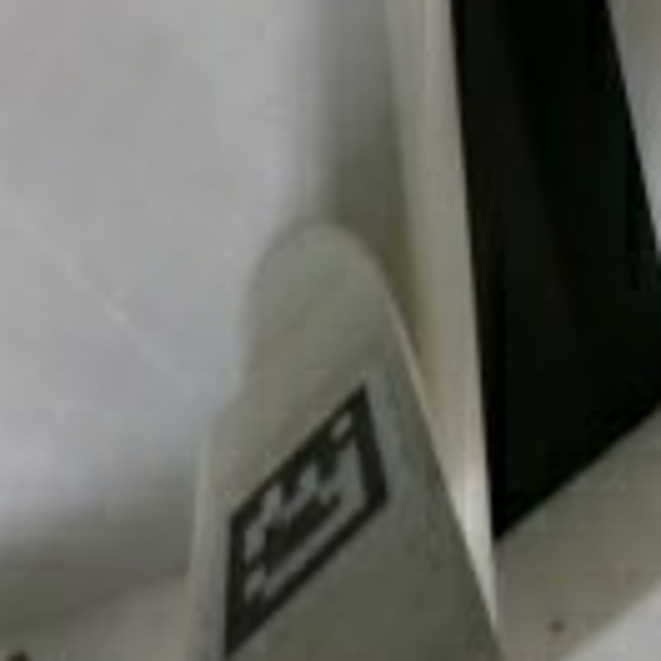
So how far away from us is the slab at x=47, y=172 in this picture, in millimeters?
Approximately 147 mm.

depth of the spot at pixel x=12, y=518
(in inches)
Approximately 6.2 in.

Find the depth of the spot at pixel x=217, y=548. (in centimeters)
Approximately 10.0 cm.

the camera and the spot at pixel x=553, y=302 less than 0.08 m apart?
No.

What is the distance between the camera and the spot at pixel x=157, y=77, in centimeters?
Approximately 14.6 cm.

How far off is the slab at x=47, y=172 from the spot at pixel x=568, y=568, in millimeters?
Approximately 108 mm.

